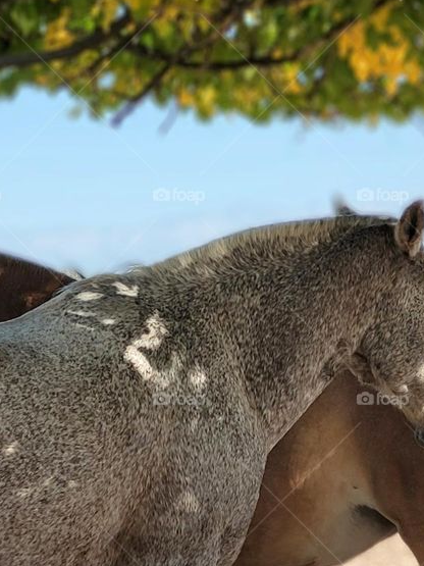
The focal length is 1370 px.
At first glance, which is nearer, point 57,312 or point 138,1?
point 57,312

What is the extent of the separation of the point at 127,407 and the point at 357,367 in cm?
85

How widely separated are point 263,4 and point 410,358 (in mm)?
4420

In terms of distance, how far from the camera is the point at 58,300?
3775 millimetres

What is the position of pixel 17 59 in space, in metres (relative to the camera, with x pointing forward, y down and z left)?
(7.22, -1.17, 1.02)

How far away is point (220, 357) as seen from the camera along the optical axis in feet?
12.3

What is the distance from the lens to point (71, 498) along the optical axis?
132 inches

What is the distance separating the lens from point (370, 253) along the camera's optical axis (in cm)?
388

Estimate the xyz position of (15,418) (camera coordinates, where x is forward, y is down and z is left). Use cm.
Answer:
(330, 33, 48)

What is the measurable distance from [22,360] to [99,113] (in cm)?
609

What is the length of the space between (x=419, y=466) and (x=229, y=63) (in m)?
3.66

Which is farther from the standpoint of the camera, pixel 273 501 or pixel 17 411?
pixel 273 501

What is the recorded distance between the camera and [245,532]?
148 inches

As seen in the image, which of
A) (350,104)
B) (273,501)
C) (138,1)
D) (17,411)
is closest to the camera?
(17,411)

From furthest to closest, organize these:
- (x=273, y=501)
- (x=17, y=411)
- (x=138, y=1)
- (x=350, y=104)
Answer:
(x=350, y=104), (x=138, y=1), (x=273, y=501), (x=17, y=411)

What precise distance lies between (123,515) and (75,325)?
0.51m

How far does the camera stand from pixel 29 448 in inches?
130

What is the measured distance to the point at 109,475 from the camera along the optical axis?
135 inches

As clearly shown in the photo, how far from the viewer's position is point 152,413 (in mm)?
3500

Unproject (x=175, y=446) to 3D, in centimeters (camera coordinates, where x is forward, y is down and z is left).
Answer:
(352, 42, 9)

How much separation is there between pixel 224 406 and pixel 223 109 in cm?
890

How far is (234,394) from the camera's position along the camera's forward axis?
12.2 feet

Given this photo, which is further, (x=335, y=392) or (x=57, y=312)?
(x=335, y=392)
